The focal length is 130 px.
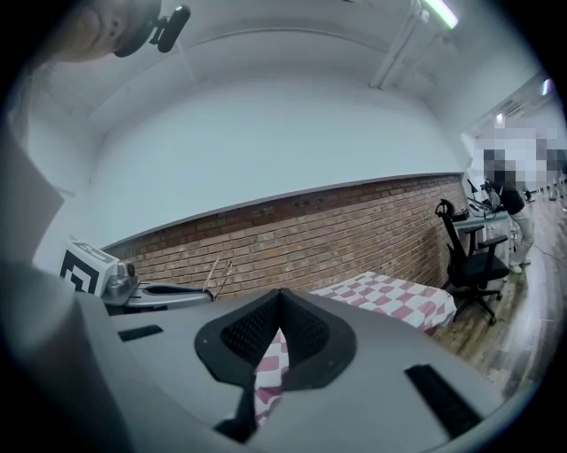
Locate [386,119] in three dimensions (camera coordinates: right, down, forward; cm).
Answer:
(107.9, -110.8, 99.1)

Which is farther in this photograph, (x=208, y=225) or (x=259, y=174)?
(x=208, y=225)

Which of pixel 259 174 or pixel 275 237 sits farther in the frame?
pixel 275 237

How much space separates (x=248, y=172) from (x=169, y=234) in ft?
2.565

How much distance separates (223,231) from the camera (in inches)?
34.98

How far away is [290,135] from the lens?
2.841ft

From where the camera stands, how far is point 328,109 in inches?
36.88

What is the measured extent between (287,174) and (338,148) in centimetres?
46.3

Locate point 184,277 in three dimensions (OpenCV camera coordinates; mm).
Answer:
(-739, 393, 822)

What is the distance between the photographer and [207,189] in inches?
30.73

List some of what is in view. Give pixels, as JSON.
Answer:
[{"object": "glasses", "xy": [217, 272]}]

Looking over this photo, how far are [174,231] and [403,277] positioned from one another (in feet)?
6.390

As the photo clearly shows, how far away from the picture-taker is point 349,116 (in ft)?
3.097

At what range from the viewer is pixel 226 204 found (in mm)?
777

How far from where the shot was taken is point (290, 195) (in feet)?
2.836

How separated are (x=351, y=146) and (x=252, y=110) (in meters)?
0.848

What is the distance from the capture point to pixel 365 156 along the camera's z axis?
35.01 inches
